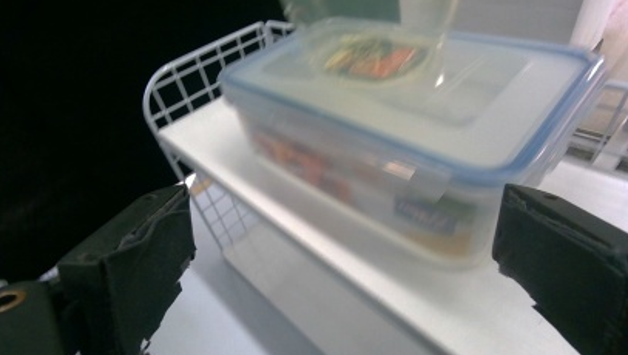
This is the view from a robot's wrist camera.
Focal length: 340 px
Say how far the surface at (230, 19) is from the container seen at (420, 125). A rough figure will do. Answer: It comes to 125 centimetres.
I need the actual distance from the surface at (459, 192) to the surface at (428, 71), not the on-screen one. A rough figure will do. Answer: ~8 centimetres
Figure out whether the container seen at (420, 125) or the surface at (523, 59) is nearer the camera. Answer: The container seen at (420, 125), it seems.
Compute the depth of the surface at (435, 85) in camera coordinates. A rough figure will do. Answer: 17 centimetres or so.
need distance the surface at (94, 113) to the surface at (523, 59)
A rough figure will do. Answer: I get 122 centimetres.
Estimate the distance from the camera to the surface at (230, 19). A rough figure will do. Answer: It's about 121 centimetres away.
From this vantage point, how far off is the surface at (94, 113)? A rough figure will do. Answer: Its depth is about 107 centimetres.
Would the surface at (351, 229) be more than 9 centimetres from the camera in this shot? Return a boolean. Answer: true
